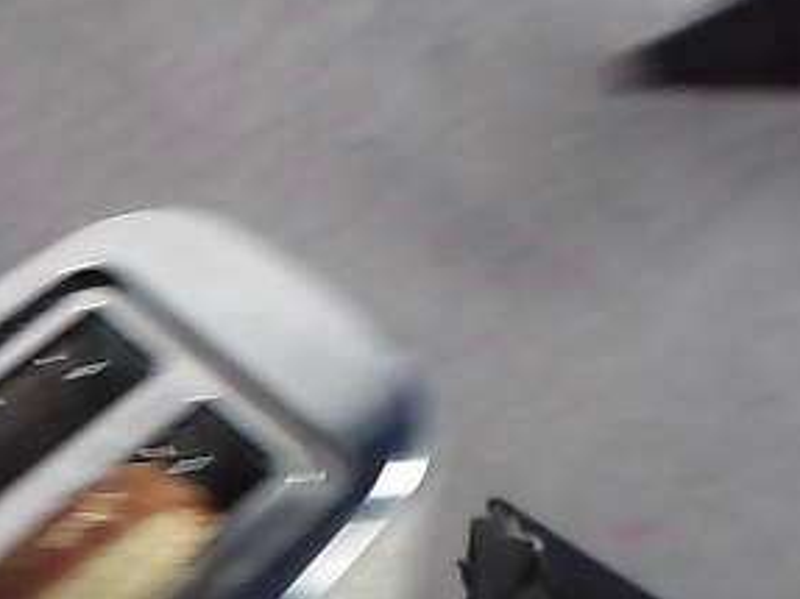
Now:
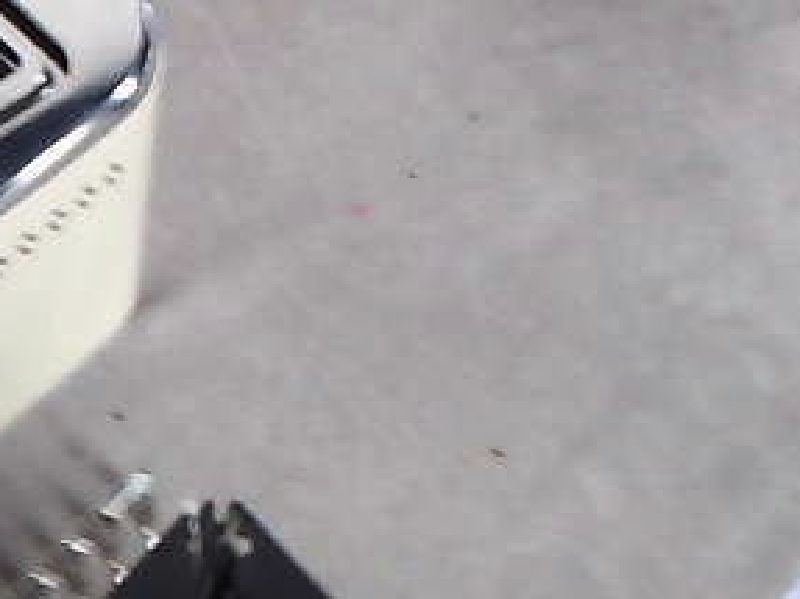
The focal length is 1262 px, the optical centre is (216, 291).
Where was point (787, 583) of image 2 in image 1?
out of view
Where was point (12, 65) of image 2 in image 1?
[265, 465]
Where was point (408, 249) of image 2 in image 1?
[703, 574]
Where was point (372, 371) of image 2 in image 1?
out of view
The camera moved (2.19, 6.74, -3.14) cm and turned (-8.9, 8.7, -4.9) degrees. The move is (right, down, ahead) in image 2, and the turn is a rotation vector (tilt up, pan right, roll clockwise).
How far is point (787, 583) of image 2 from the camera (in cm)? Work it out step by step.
Match in image 1: out of view, so can't triangulate
Depth by eye ≈ 53.6 cm
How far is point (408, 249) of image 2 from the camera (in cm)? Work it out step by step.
Match in image 1: (703, 574)
Lens distortion: small
Corrected for the turn = (703, 574) rotated by (8.9, -8.7, 4.9) degrees = (469, 395)
Disparity in y = 395 − 249 = 146 px
Pixels from centre = 395 − 291 = 104 px
Depth = (focal length × move down − pixels from centre × move ahead) / disparity = (1262 × 6.74 − 104 × (-3.14)) / 146 = (8505.88 − (-326.56)) / 146 = 8832.44 / 146 = 60.5 cm
